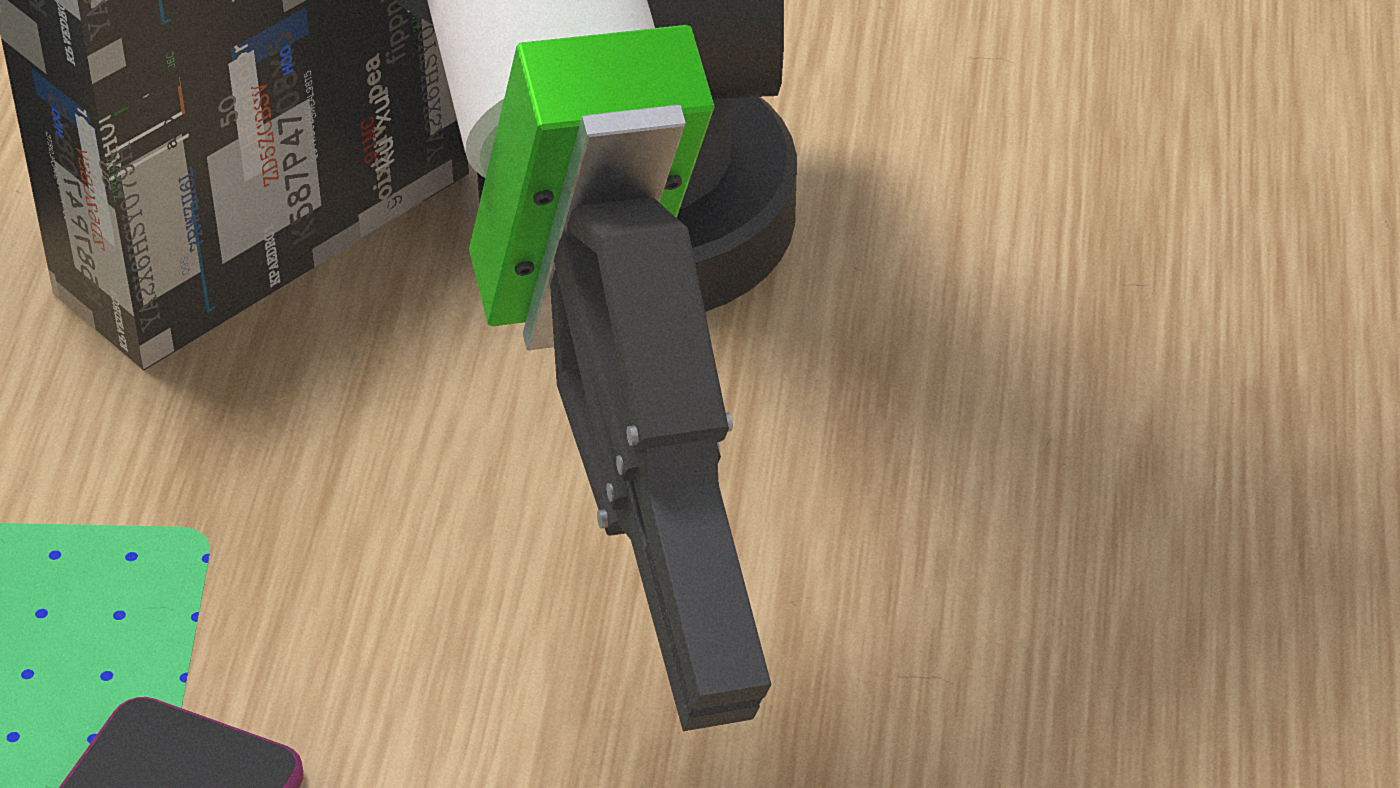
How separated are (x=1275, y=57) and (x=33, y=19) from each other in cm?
51.8

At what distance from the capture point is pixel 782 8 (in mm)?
1088

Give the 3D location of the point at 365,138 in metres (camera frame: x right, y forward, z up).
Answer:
(-0.127, 1.175, 0.097)

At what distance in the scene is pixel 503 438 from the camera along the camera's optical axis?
1.131 metres

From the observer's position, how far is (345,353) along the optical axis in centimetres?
116.2

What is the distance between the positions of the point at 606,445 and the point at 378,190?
0.476m

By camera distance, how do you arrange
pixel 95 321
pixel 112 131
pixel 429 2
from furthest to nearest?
1. pixel 95 321
2. pixel 112 131
3. pixel 429 2

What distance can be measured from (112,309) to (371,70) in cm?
13.1

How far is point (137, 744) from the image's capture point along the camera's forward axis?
3.349ft

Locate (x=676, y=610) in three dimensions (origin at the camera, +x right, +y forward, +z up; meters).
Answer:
(-0.005, 0.708, -0.050)

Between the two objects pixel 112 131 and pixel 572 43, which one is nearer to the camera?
pixel 572 43

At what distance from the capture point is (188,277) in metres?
1.144

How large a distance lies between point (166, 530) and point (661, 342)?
427mm

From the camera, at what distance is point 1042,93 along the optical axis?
1.269m

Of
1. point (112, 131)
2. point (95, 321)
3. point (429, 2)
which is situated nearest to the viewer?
point (429, 2)

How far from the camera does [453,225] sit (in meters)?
1.212

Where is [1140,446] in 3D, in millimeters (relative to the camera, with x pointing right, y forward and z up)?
(161, 1129, -19)

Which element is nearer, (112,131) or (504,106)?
(504,106)

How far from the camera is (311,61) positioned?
1.129 m

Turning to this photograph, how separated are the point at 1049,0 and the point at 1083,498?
28.7cm

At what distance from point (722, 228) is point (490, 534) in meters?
0.152

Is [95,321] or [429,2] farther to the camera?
[95,321]

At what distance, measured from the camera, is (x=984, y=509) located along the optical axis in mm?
1107
